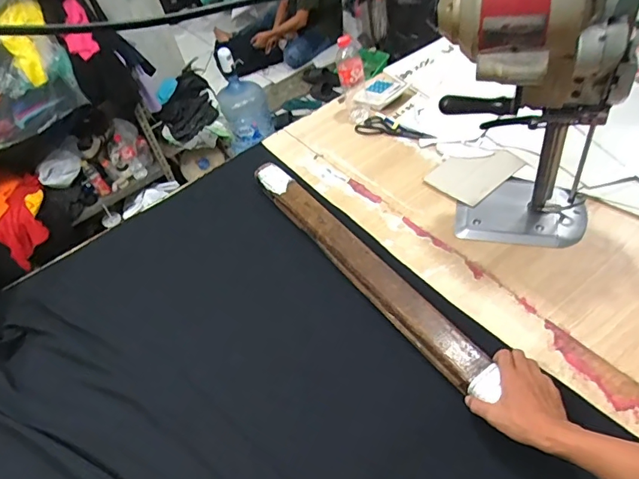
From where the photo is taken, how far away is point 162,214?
1203 millimetres

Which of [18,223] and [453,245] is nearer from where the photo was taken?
[453,245]

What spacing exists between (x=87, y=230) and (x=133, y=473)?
6.124 feet

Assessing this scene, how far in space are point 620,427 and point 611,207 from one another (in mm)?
460

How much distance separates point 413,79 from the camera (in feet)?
4.938

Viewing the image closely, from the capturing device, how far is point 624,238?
0.904 meters

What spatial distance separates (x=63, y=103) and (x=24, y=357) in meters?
1.238

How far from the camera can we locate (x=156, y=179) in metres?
2.360

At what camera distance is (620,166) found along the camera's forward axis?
0.975 metres

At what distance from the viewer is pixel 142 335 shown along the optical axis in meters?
0.956

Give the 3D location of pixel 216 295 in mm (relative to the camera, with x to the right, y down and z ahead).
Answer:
(-224, 122, 1008)

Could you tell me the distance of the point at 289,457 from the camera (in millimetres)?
747

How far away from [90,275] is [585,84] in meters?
1.077

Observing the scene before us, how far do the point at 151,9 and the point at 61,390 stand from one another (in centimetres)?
205.7

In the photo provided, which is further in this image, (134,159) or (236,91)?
(236,91)

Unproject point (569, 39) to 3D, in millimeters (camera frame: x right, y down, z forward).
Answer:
(393, -314, 727)

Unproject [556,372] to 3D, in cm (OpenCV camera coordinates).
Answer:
(38.8, 21.7, 75.6)

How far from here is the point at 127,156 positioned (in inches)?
88.45

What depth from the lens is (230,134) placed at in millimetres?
2505

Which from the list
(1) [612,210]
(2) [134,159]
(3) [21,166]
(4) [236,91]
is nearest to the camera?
(1) [612,210]

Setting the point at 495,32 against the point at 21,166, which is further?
the point at 21,166

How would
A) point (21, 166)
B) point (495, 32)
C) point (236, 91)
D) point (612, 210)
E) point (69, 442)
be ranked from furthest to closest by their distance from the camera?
point (236, 91)
point (21, 166)
point (612, 210)
point (69, 442)
point (495, 32)

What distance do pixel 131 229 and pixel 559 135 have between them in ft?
3.270
